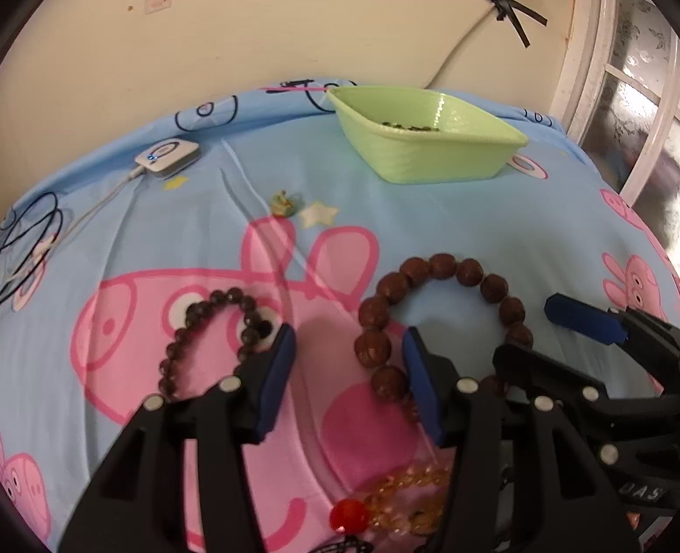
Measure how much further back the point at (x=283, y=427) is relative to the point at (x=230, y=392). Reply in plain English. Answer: Depth difference is 2.8 centimetres.
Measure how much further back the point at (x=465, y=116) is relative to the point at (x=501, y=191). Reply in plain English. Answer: Depth difference is 4.3 centimetres.
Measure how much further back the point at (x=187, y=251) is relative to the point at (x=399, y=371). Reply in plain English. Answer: Depth difference is 5.0 centimetres.
